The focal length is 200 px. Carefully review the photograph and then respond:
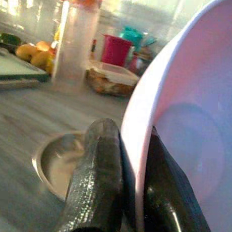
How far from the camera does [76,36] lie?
0.471 m

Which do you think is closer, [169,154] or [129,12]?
[169,154]

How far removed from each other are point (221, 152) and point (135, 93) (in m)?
0.100

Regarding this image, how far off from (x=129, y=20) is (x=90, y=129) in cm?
83.8

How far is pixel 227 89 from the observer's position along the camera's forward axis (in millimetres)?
137

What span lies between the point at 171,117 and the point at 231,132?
5.2cm

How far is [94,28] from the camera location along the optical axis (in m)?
0.476

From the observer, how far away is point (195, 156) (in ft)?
0.453

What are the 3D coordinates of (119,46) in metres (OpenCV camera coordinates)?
(0.011, -0.248, 0.726)

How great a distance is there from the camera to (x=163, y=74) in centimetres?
6.2

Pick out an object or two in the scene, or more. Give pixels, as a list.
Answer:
- shallow clear tub (113, 77)
- orange lid (85, 1)

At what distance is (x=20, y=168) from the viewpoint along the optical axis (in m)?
0.234

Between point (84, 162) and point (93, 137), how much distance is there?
0.036ft

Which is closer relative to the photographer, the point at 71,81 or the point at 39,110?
the point at 39,110

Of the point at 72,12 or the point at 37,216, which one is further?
the point at 72,12

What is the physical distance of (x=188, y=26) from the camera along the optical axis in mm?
65

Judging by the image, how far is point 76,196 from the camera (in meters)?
0.055

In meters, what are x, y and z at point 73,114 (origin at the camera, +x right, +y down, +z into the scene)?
(-0.088, -0.004, 0.420)
